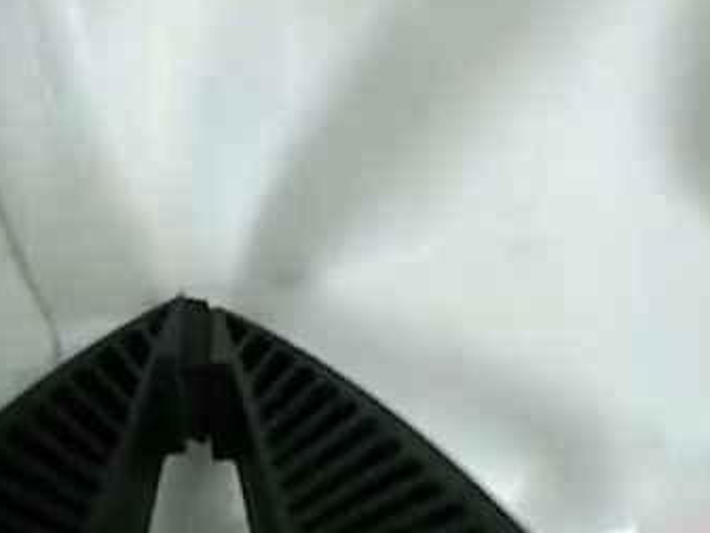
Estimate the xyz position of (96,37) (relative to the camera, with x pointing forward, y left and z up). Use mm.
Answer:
(134, 37, 33)

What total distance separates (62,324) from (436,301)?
0.194 feet

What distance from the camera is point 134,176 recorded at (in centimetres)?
13.9

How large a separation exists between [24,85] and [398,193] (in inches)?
2.36

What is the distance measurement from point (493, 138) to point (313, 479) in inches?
2.73

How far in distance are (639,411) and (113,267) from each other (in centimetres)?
9.0

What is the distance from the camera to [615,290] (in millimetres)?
168

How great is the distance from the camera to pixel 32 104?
0.13 meters

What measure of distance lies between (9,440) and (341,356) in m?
0.06

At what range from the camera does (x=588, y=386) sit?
16.6cm

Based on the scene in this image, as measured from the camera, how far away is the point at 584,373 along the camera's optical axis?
166mm

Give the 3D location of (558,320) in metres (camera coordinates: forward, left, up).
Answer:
(0.165, -0.033, -0.009)

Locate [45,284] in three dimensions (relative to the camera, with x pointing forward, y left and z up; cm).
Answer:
(14.1, 4.6, -0.3)

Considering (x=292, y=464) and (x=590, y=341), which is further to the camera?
(x=590, y=341)

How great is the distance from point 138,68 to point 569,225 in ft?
0.25

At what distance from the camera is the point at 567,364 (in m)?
0.17

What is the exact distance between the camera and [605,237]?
16.7 cm

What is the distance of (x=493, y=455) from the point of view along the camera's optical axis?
0.17m

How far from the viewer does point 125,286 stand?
143 millimetres

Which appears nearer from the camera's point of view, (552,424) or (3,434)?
(3,434)
